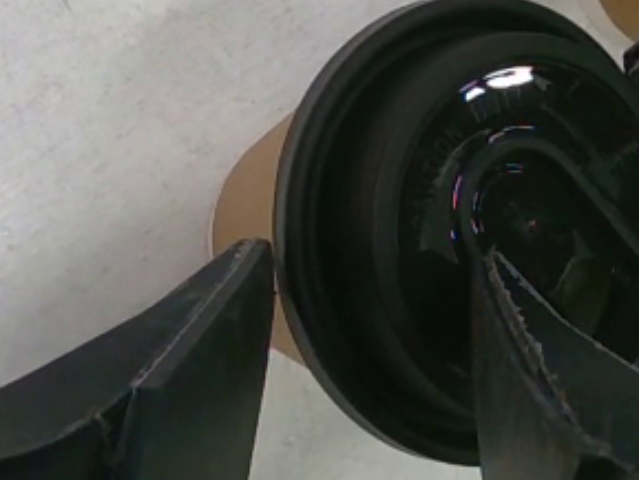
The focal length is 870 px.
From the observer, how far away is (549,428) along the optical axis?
0.245ft

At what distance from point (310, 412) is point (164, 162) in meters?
0.080

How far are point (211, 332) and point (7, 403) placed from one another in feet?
0.094

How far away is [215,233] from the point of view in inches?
9.28

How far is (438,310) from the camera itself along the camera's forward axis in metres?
0.147

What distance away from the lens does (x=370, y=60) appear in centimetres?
15.3

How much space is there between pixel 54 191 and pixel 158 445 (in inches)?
5.93

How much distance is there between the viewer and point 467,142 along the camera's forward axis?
14.9 cm

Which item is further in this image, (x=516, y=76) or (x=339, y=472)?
(x=339, y=472)

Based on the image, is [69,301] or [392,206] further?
[69,301]

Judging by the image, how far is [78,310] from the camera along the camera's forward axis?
0.745 feet

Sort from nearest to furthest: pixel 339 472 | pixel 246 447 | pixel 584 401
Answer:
pixel 584 401, pixel 246 447, pixel 339 472

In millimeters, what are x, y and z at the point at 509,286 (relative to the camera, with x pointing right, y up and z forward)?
(27, -6, 121)

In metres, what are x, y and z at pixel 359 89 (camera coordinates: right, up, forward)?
(0.007, 0.026, 0.151)

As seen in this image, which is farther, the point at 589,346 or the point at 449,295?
the point at 449,295

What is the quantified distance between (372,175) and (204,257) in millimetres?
106

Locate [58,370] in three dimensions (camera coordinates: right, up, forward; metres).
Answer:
(-0.027, -0.013, 0.094)

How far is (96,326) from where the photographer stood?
0.750ft

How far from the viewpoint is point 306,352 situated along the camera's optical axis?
14.8cm

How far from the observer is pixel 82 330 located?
0.746ft

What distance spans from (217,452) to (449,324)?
50mm

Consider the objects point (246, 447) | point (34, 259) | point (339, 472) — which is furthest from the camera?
point (339, 472)

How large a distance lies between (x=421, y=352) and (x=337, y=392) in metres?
0.016
